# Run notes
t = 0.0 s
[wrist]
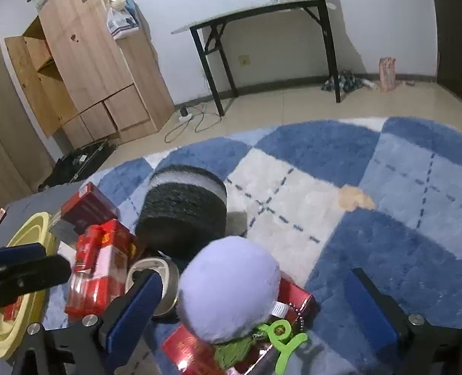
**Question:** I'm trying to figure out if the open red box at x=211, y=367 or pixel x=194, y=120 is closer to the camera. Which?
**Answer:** open red box at x=211, y=367

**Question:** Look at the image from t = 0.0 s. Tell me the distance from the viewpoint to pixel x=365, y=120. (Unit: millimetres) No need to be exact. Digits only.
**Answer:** 266

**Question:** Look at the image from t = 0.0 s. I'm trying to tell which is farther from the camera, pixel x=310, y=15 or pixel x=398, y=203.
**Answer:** pixel x=310, y=15

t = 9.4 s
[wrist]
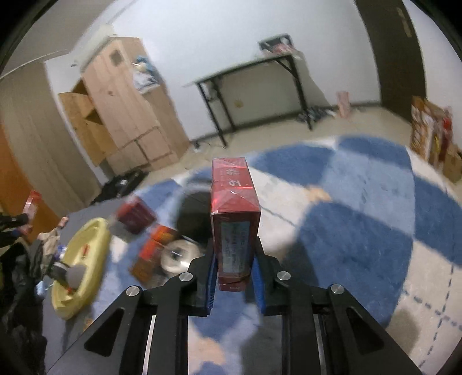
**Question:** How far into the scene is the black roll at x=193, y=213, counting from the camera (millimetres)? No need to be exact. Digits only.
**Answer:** 198

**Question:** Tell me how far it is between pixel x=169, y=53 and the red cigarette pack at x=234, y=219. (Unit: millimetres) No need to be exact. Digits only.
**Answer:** 2331

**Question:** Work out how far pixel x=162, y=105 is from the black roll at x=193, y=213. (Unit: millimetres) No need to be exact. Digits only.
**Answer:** 2066

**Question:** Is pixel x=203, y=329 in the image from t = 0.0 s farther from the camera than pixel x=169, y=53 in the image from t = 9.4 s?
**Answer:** No

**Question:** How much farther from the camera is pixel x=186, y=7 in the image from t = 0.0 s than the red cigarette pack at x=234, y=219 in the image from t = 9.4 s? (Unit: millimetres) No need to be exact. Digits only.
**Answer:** 1449

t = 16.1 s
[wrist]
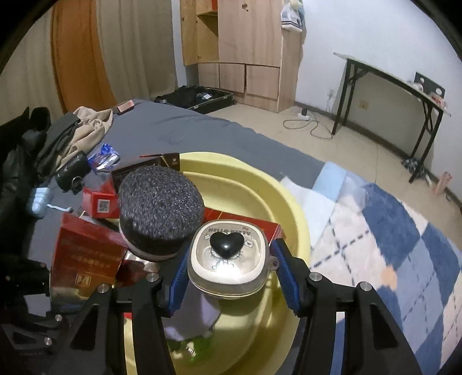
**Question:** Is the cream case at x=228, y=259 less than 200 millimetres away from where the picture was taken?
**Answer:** Yes

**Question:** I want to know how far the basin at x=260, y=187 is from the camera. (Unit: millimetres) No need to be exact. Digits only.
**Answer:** 198

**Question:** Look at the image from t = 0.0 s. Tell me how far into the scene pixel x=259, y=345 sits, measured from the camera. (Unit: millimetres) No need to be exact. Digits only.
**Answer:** 120

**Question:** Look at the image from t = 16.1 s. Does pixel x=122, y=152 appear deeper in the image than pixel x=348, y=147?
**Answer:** No

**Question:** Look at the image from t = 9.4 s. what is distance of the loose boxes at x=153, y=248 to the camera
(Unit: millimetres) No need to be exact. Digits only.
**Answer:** 239

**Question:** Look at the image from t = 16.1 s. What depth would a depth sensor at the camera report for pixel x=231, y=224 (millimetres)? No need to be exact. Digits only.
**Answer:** 114

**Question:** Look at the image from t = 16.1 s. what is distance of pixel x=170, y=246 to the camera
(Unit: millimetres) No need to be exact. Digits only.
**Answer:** 124

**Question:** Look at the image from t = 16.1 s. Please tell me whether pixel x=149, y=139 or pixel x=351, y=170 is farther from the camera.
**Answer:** pixel x=351, y=170

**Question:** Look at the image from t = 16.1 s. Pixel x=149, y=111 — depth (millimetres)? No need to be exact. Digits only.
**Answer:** 453

